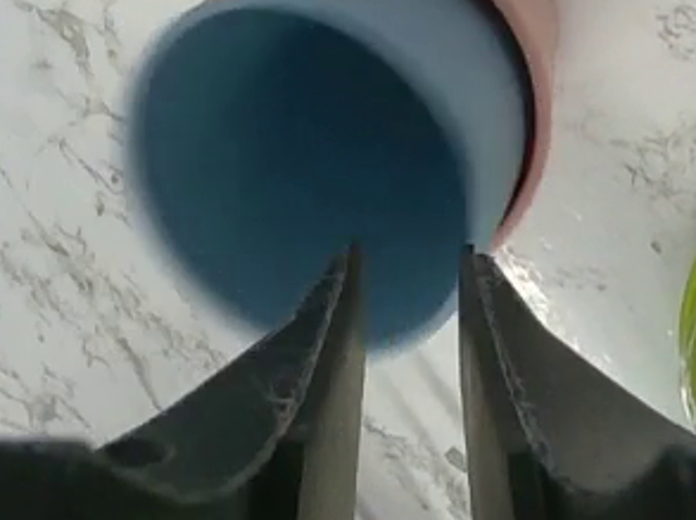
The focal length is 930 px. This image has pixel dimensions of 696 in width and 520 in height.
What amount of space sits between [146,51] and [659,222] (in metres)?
0.212

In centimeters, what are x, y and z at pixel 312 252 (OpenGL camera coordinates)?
(-0.8, 0.2, -22.8)

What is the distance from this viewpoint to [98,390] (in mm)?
438

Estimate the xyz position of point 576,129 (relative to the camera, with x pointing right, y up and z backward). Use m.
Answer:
(0.080, 0.046, -0.317)

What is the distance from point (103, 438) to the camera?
0.271 ft

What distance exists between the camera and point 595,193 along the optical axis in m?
0.321

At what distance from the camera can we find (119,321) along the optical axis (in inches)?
16.59

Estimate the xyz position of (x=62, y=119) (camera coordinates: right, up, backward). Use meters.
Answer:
(-0.121, 0.061, -0.402)

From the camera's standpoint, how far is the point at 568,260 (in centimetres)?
33.3

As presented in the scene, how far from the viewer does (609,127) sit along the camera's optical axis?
0.313m

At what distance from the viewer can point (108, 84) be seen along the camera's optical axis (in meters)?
0.388

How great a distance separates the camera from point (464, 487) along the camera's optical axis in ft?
1.241

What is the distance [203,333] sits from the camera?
1.330 ft
